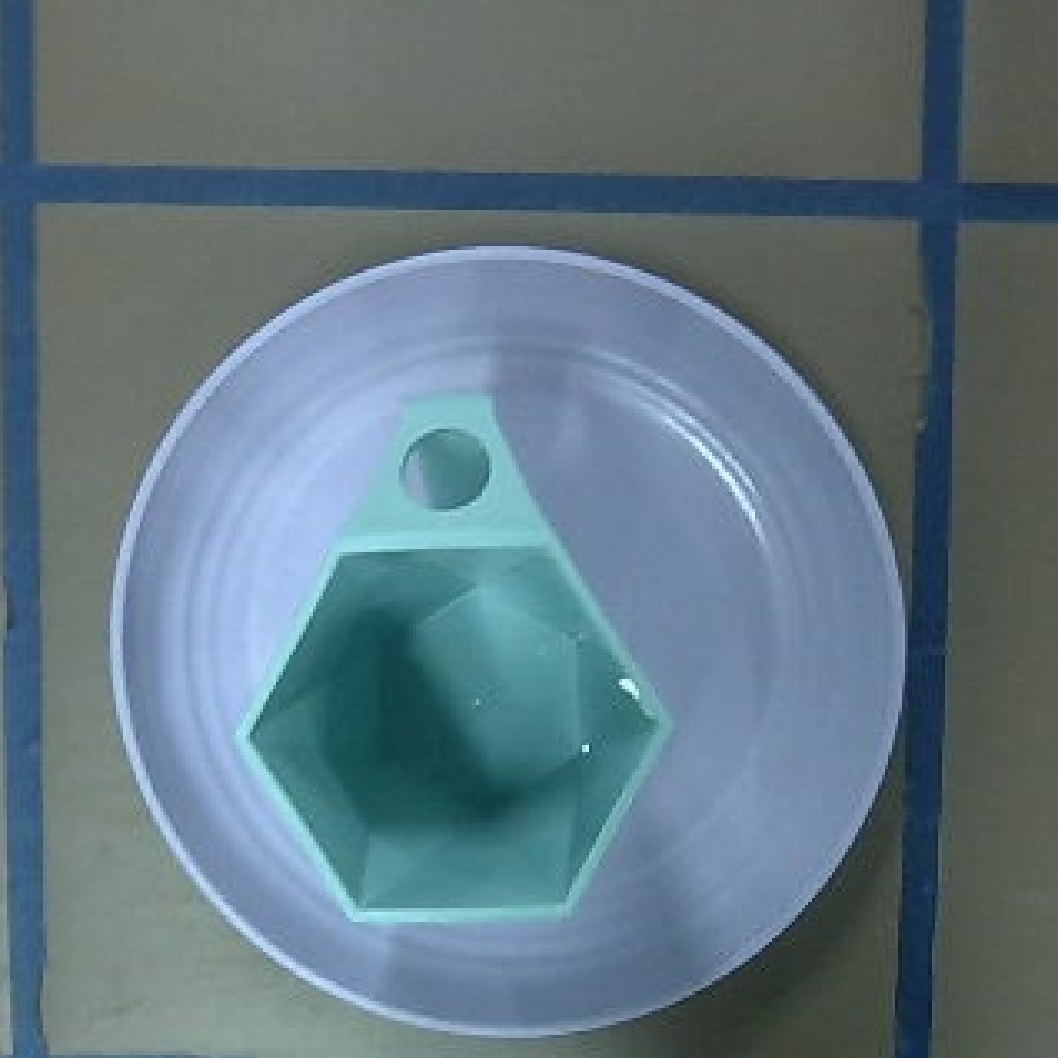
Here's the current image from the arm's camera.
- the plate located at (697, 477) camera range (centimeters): 40.7
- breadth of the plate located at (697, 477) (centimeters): 20.3
